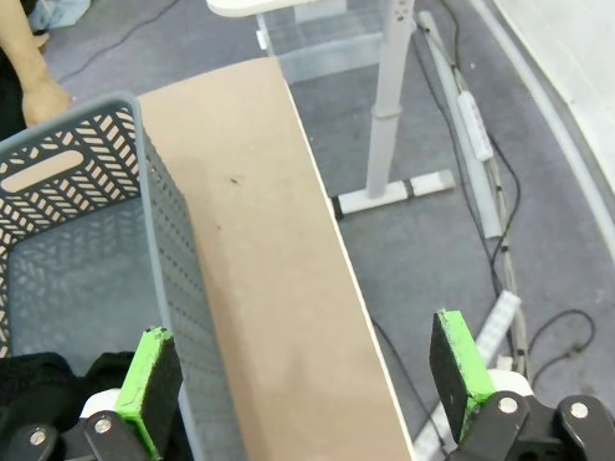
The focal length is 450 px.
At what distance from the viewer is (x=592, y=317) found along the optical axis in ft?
3.804

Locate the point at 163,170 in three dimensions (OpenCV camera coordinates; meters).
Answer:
(-0.104, -0.043, 0.314)

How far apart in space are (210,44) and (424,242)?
44.40 inches

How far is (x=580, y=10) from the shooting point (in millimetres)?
1115

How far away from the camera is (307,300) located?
35.2 cm

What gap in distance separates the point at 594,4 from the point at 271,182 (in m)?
1.263

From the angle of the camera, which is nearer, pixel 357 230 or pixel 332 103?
pixel 357 230

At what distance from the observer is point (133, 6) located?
5.985ft

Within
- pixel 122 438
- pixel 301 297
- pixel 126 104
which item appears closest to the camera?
pixel 122 438

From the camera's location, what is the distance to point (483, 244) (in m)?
1.284

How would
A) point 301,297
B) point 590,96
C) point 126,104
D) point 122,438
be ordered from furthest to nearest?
point 590,96, point 301,297, point 126,104, point 122,438

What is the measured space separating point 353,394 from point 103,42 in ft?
6.414

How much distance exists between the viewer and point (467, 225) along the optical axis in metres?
1.311

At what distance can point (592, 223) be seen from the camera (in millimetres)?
1272

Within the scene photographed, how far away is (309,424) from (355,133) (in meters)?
1.248

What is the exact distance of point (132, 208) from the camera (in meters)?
0.393

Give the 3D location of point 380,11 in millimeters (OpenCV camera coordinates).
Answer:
(290, -872, 1652)

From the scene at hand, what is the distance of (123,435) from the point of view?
0.087 metres

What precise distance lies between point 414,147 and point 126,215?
1.189 meters

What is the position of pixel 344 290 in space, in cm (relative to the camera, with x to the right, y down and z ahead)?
(2.9, 4.7, 35.3)

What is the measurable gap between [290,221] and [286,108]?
0.389 ft

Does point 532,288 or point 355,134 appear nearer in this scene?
point 532,288

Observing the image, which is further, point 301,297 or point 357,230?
point 357,230
